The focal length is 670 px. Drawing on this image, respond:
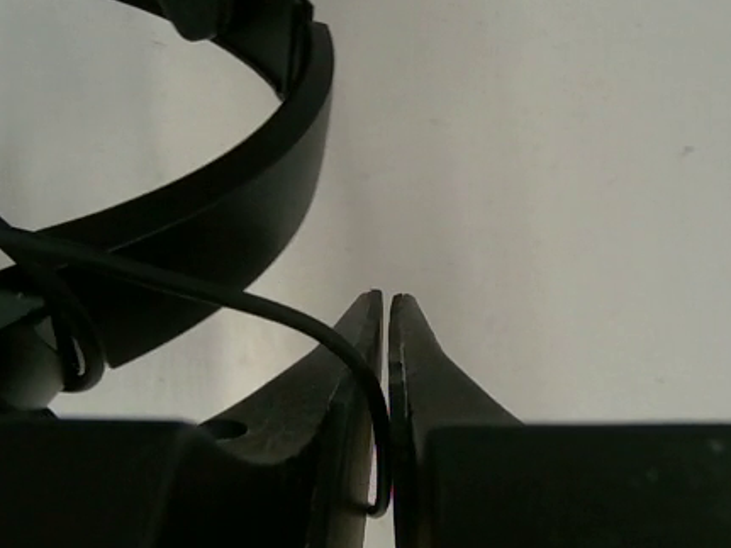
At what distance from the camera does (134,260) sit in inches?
3.65

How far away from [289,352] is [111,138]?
0.439 feet

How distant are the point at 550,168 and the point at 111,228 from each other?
33.7 cm

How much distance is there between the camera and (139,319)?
10.5cm

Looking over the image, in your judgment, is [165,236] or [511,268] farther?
[511,268]

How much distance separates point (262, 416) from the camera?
0.270 feet

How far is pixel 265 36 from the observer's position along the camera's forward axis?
0.490ft

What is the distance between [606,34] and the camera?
40.8 cm

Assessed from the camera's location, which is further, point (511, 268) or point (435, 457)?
point (511, 268)

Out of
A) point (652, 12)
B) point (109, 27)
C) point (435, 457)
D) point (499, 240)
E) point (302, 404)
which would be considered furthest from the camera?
point (652, 12)

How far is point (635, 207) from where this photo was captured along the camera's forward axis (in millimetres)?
405

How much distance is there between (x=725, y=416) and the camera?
1.358 ft

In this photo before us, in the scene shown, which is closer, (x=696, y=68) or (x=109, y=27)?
(x=109, y=27)

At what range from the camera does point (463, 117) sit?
0.375 metres

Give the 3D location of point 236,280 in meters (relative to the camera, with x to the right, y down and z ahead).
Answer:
(-0.022, 0.001, 0.115)

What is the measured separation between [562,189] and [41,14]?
290 mm

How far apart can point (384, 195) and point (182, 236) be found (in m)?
0.267

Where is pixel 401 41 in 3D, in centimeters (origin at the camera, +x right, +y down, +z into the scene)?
(2.0, -13.1, 36.7)

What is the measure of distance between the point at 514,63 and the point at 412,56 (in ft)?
0.215

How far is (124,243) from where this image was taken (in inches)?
3.52

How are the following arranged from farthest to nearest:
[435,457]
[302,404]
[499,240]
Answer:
[499,240] > [302,404] > [435,457]

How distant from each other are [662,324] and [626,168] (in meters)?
0.100

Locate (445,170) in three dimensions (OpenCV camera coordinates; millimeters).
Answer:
(45, -58, 369)
